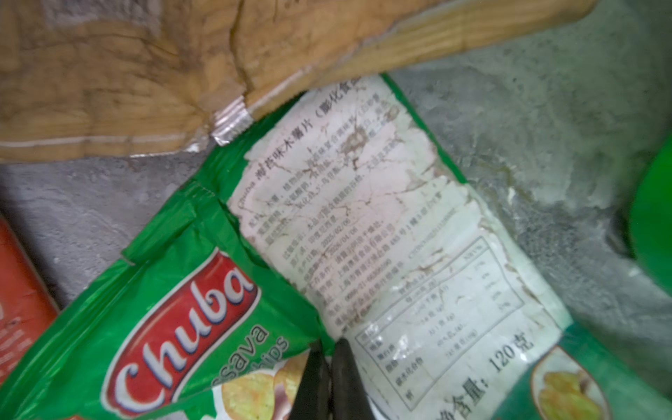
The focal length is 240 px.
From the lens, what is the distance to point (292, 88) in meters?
0.07

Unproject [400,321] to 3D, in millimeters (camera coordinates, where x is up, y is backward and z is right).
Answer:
(-39, -91, 27)

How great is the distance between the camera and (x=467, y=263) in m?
0.09

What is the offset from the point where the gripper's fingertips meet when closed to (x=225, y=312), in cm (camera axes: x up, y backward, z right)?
(1.3, -0.1, -4.3)

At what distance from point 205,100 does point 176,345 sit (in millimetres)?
91

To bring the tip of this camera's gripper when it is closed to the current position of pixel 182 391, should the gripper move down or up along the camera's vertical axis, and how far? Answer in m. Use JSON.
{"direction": "down", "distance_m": 0.019}

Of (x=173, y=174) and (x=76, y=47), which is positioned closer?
(x=76, y=47)

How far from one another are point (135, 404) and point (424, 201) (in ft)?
0.46

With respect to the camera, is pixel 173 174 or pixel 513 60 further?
pixel 173 174

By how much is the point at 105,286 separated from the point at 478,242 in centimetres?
15.6

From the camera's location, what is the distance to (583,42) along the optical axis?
9.1 cm

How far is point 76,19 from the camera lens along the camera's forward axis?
0.282 ft

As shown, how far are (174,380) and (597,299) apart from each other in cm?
18.0

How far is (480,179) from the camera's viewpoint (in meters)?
0.10

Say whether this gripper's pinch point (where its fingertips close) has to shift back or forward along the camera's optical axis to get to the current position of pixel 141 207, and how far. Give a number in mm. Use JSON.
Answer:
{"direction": "forward", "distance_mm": 23}

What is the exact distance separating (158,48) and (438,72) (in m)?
0.11

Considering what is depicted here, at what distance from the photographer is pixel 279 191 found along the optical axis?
3.68 inches

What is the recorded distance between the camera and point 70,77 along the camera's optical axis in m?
0.09

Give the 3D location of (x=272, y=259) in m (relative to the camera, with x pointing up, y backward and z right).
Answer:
(-0.017, -0.096, -0.024)

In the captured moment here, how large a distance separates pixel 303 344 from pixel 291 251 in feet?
0.12

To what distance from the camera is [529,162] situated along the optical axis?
9.6 centimetres

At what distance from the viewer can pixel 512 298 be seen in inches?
3.61

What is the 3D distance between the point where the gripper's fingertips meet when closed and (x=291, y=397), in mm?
29

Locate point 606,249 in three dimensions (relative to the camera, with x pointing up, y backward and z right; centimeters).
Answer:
(-1.4, -9.7, 11.4)
